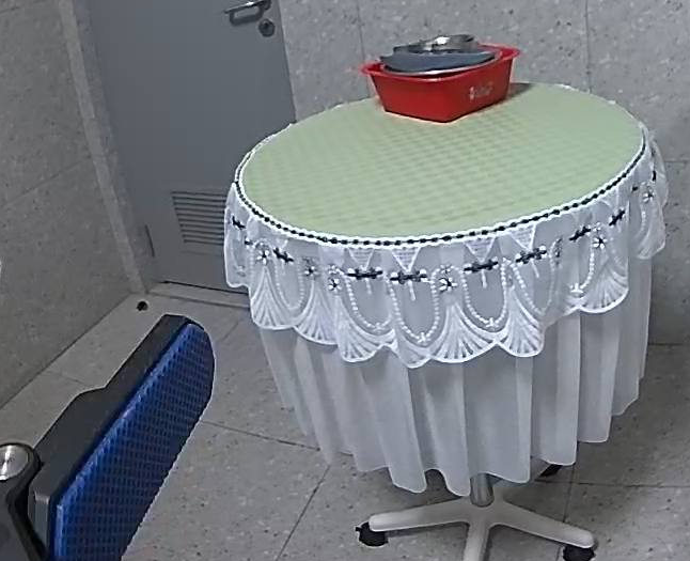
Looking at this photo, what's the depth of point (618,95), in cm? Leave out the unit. 174.8
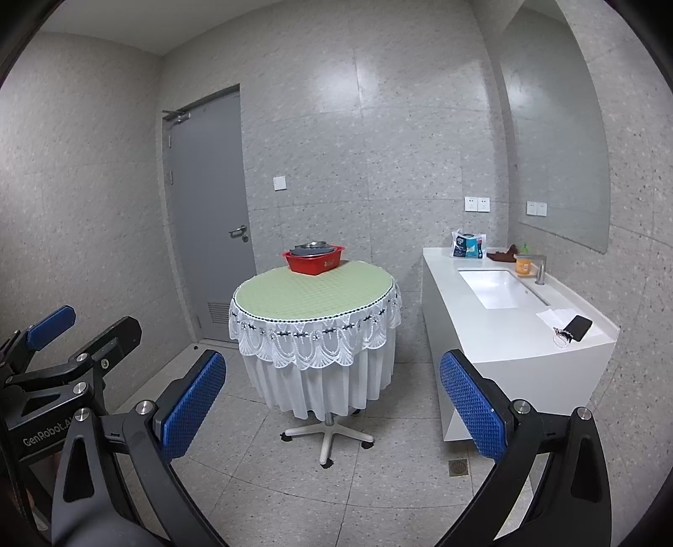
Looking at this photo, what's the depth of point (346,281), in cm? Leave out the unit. 108.4
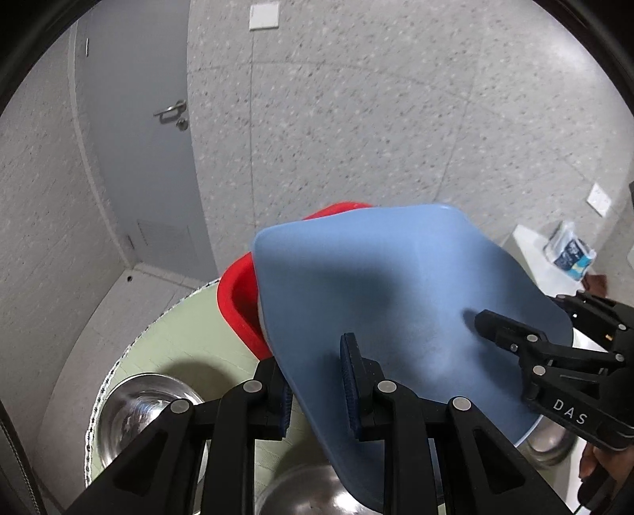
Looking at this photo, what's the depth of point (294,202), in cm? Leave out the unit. 90.6
